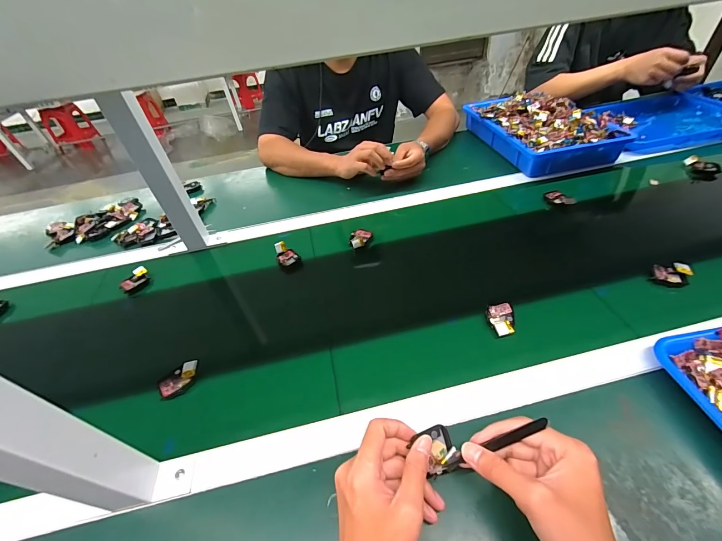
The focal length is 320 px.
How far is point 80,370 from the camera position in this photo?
53.6 cm

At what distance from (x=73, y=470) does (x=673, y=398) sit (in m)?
0.59

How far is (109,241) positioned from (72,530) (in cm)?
56.4

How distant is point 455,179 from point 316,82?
46.5 cm

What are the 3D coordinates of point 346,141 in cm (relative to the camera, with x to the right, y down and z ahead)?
(-4.6, -40.4, 98.8)

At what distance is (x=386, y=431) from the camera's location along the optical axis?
0.30 metres

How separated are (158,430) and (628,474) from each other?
522 mm

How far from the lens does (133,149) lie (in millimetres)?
490

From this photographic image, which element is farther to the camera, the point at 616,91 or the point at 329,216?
the point at 616,91

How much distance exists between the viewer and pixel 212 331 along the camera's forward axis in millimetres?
724

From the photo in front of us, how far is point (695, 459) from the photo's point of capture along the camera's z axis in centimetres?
31.7

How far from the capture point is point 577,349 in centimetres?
40.2

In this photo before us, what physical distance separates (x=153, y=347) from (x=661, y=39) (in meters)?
1.60

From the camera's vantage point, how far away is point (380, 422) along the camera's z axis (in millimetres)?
301

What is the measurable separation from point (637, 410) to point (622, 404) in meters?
0.01

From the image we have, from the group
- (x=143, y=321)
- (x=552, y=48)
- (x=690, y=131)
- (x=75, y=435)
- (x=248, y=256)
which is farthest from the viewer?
(x=552, y=48)

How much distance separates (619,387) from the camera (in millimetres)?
371

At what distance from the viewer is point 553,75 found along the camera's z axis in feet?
3.14

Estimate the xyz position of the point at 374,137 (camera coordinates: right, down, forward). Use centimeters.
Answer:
(4.1, -42.2, 100.4)

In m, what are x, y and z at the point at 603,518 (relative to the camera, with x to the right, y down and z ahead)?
(0.183, 0.187, 0.238)

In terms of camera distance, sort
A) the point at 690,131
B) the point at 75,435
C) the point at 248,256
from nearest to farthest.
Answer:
the point at 75,435
the point at 248,256
the point at 690,131

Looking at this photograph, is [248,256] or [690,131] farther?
[690,131]

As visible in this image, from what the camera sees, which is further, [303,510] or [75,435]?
[303,510]
